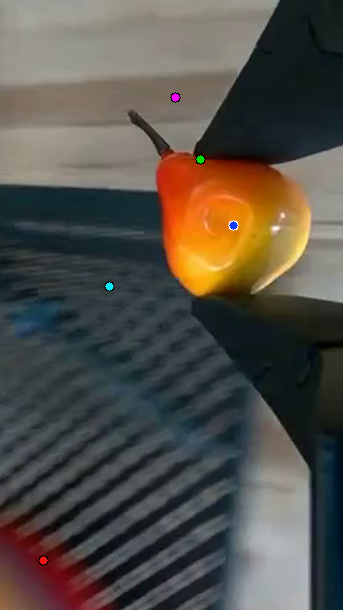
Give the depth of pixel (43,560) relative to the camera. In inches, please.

Somewhere near 8.6 inches.

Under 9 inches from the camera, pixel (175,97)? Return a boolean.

false

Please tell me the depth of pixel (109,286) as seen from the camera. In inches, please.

It's about 9.2 inches away.

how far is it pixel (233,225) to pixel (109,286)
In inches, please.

roughly 5.9 inches

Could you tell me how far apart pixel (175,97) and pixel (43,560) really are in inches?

The distance is about 13.0 inches.

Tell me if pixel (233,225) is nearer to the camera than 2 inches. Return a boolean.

false

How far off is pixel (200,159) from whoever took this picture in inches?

3.9 inches from the camera.

